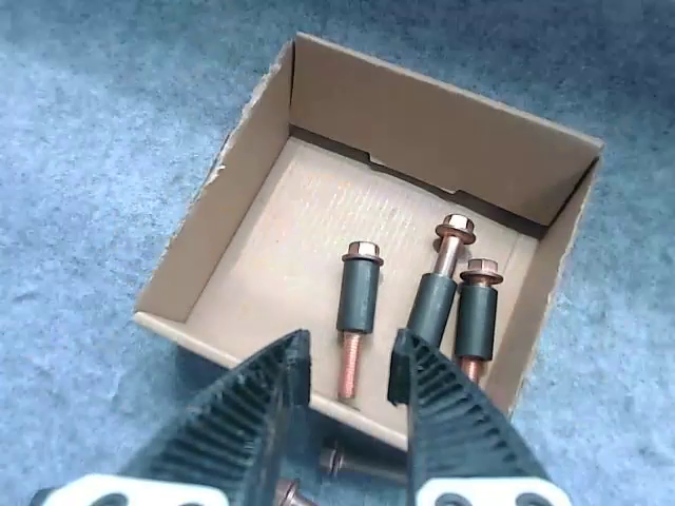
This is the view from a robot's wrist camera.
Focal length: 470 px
What depth would a depth sensor at the camera report for the surface at column 82, row 120 (centimetres)?
=> 27.8cm.
What depth would a depth sensor at the camera report for the brown cardboard box at column 443, row 127 (centimetres)?
=> 22.5cm.
What depth would a depth sensor at the camera report for the surface at column 369, row 331 (centimetres)?
=> 22.3cm.
What depth would a depth sensor at the camera report for the surface at column 78, row 456 (centimetres)?
=> 22.4cm.
What depth would a depth sensor at the camera report for the surface at column 12, row 235 (centimetres)?
=> 25.8cm.
